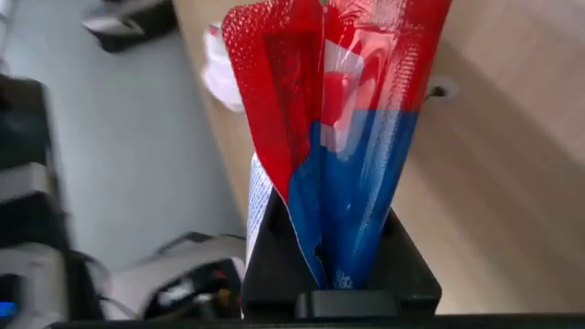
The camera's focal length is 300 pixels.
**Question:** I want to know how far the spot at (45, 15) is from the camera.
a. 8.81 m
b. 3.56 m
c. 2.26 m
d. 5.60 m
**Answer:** c

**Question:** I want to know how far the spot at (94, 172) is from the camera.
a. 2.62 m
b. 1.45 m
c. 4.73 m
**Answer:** b

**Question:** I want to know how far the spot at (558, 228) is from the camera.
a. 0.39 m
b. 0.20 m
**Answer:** a

